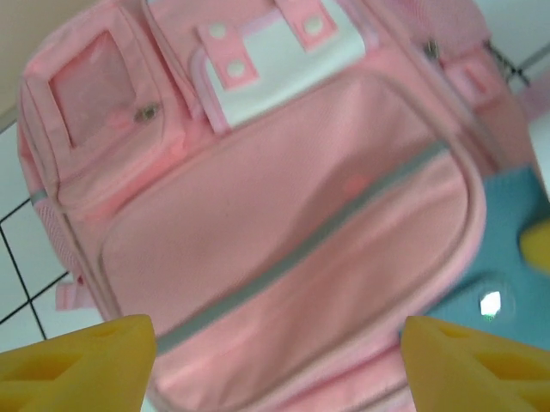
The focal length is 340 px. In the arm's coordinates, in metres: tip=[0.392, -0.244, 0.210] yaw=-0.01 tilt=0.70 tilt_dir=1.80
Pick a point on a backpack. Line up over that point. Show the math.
Backpack: at (254, 172)
Spot straight below the gripper: (310, 308)
Gap right in the picture ≈ -0.032 m
Gap up in the picture ≈ 0.079 m
Picture right, in the arm's axes = (cos(yaw), sin(yaw)) = (cos(-0.01), sin(-0.01)) = (1.000, -0.010)
Picture up, in the arm's axes = (-sin(yaw), cos(yaw)) = (0.010, 1.000)
Move = gap right × picture right + gap up × picture up = -0.032 × (1.000, -0.010) + 0.079 × (0.010, 1.000) = (-0.031, 0.079) m
Goal = tip + move = (0.392, -0.244) + (-0.031, 0.079) = (0.361, -0.165) m
Distance to move = √((-0.031)² + 0.079²) = 0.085 m
Lined up already (within 0.02 m)? 0.085 ≥ 0.02, so no
